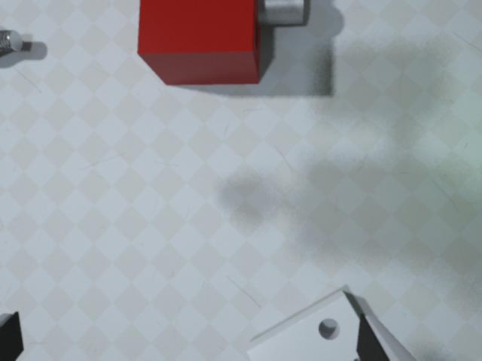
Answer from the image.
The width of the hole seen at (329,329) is 12 mm.
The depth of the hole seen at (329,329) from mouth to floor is 13 mm.
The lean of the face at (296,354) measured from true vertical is 90°.
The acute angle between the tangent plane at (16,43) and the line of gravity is 0°.
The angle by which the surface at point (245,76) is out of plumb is 0°.
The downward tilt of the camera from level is 82°.
